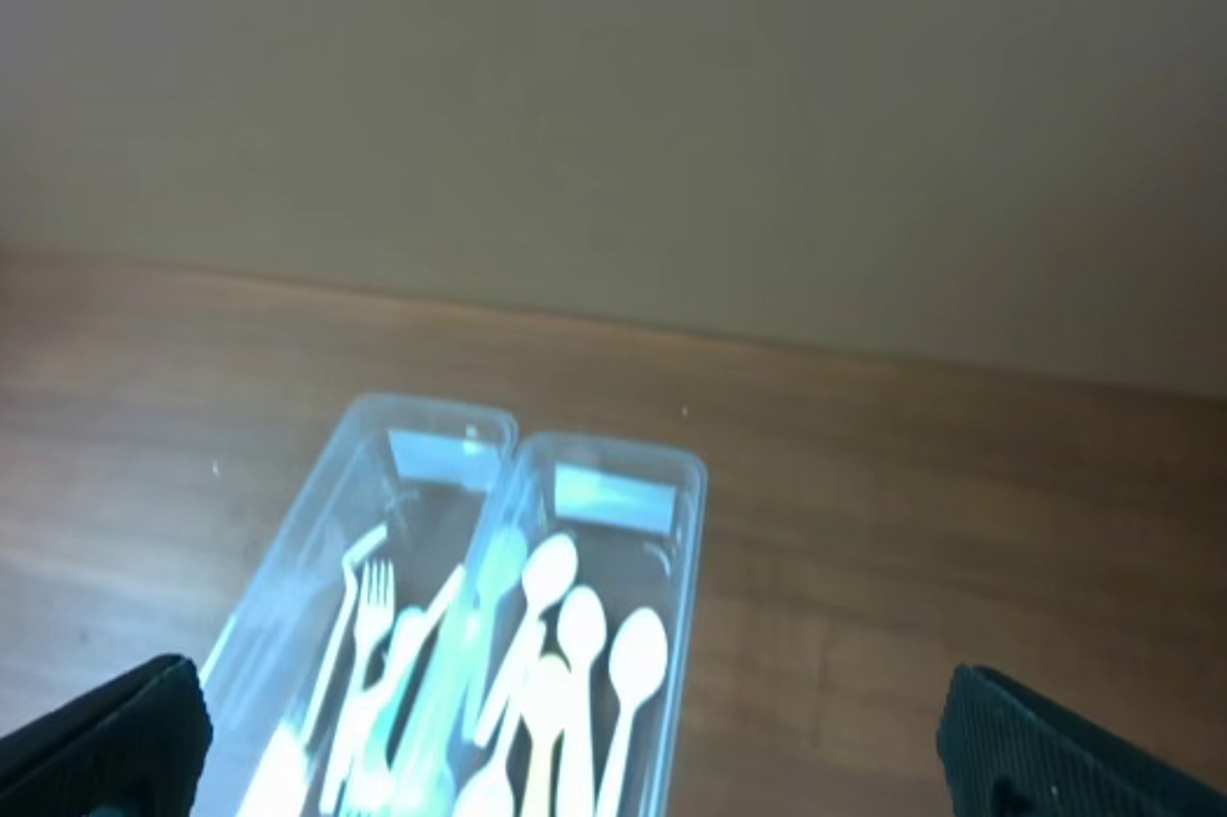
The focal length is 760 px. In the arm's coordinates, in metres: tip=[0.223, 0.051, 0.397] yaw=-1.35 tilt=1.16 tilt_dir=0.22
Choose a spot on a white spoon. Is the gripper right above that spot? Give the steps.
White spoon: at (638, 654)
Going straight down, the gripper lands: below the image
Gap right in the image ≈ 0.040 m
Gap up in the image ≈ 0.190 m
Image right, in the arm's axes = (cos(yaw), sin(yaw)) = (cos(-1.35), sin(-1.35)) = (0.219, -0.976)
Image up, in the arm's axes = (-sin(yaw), cos(yaw)) = (0.976, 0.219)
Move = gap right × image right + gap up × image up = 0.040 × (0.219, -0.976) + 0.190 × (0.976, 0.219) = (0.194, 0.003) m
Goal = tip + move = (0.223, 0.051) + (0.194, 0.003) = (0.417, 0.054) m
Length of the move = √(0.194² + 0.003²) = 0.194 m
Lined up (within 0.02 m)? 0.194 ≥ 0.02, so no
